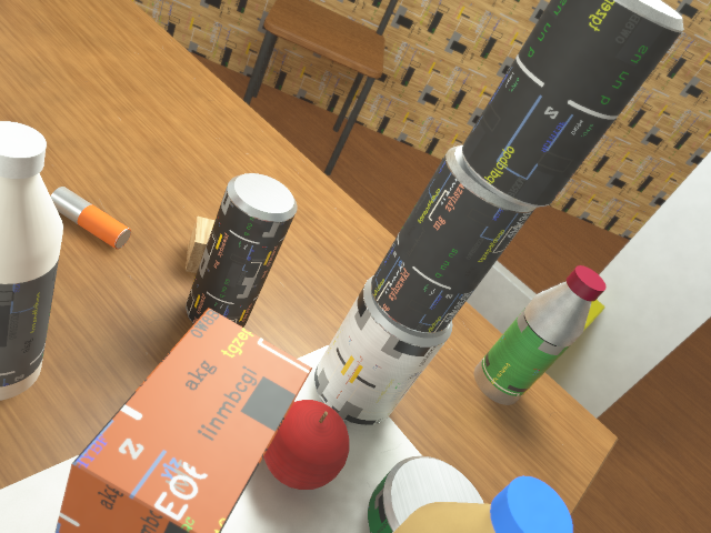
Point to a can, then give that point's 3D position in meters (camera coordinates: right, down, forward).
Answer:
[372,362], at (0.013, 0.070, 0.454)

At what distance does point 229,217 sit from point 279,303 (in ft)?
0.487

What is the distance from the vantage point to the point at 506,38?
8.510 feet

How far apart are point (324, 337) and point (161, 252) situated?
16.5 centimetres

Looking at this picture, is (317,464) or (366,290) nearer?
(317,464)

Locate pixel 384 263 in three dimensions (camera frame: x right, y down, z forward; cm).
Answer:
(2.1, -0.2, 43.6)

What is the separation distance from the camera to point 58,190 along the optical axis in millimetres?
529

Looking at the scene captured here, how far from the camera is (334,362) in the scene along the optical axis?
481 mm

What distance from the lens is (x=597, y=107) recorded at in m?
0.325

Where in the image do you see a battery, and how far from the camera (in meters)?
(90, 218), 0.524 meters

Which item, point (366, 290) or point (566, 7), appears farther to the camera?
point (366, 290)

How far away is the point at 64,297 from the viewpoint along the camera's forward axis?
478mm

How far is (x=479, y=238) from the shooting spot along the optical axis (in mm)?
382

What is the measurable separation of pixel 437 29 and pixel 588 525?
1944 mm

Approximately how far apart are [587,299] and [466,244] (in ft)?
0.616

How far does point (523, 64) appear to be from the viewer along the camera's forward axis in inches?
13.25

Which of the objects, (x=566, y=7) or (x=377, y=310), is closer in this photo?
(x=566, y=7)

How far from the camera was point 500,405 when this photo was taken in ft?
1.938

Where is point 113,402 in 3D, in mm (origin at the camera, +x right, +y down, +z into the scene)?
(-168, 95, 430)
